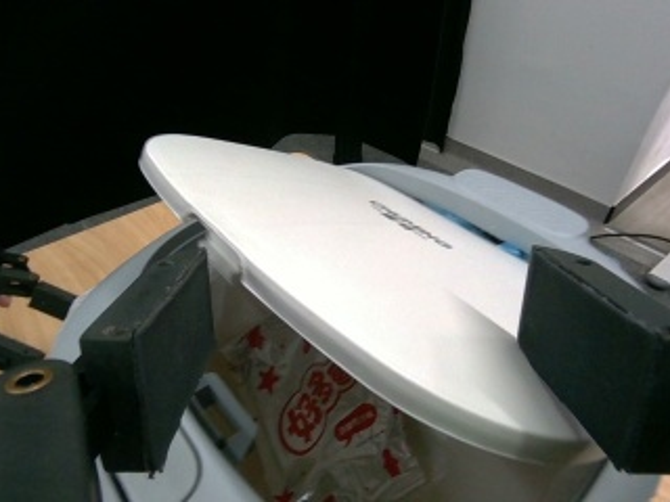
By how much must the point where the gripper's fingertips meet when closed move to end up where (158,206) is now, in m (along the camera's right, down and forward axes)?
(-0.265, -0.072, 0.546)

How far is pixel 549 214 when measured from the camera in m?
0.213

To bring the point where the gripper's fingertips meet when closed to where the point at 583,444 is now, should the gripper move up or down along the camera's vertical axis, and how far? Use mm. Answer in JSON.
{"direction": "down", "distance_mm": 30}

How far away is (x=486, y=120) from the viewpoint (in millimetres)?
1876

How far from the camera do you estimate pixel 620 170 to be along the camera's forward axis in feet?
5.220

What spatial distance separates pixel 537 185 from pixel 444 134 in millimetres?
459

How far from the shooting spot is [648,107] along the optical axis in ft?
4.774

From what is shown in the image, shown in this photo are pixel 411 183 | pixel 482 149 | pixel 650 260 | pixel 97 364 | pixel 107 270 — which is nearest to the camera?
pixel 97 364

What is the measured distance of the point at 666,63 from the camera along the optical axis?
137.2cm

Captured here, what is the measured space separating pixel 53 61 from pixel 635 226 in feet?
6.197

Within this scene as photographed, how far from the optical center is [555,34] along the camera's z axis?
5.083 feet

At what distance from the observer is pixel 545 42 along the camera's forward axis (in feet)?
5.202

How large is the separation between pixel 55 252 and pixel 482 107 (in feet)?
5.640

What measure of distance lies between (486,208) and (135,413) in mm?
185

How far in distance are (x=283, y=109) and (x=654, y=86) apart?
117.3cm

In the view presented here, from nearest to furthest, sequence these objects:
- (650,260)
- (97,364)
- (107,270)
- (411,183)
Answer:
(97,364) → (411,183) → (107,270) → (650,260)

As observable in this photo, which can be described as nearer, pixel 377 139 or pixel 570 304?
pixel 570 304

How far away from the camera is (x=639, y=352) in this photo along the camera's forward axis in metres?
0.068

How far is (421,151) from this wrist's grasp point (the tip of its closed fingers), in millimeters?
2056

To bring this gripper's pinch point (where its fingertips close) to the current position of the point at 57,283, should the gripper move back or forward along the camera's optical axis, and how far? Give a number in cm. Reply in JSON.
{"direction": "forward", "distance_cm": 41.7}

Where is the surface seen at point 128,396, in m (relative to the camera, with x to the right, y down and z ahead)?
(-0.030, 0.021, 0.066)

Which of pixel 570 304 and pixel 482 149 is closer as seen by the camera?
pixel 570 304

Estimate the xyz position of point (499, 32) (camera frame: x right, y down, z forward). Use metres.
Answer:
(0.607, -0.810, 1.688)

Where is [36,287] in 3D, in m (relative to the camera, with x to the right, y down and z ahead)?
(-0.234, 0.029, 0.350)

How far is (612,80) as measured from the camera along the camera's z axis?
1489 mm

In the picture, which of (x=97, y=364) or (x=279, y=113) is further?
(x=279, y=113)
